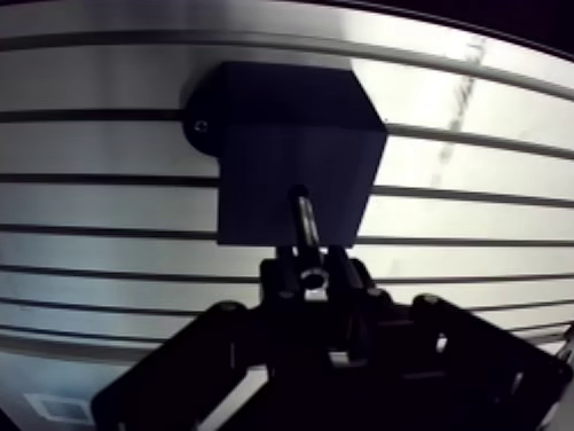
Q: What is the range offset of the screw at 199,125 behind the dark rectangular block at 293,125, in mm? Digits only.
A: 56
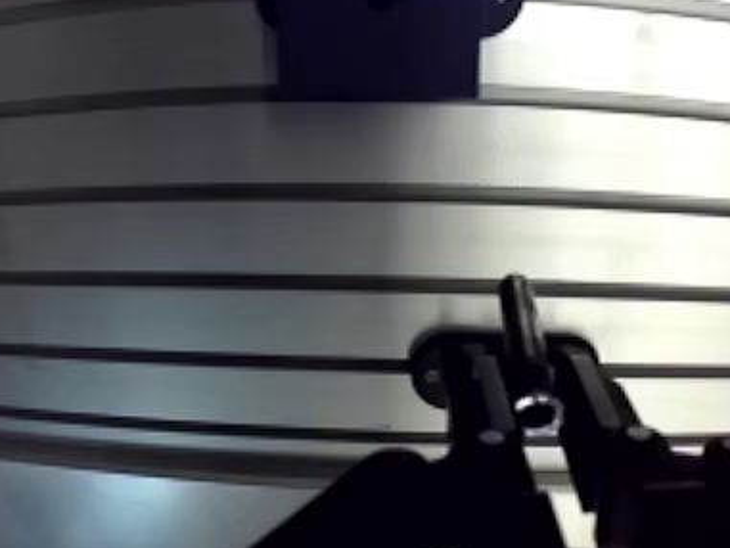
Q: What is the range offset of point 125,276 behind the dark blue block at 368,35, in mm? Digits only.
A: 138
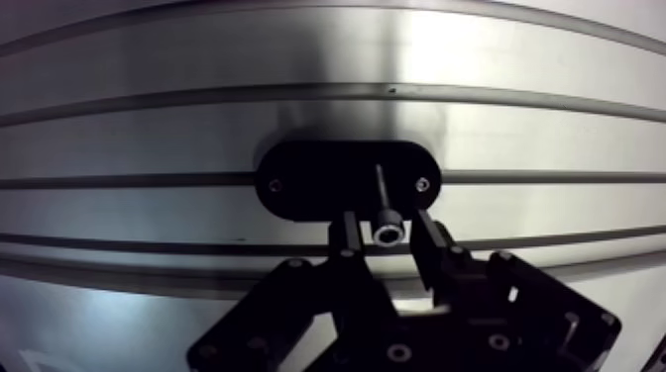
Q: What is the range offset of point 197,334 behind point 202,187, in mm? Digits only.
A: 40
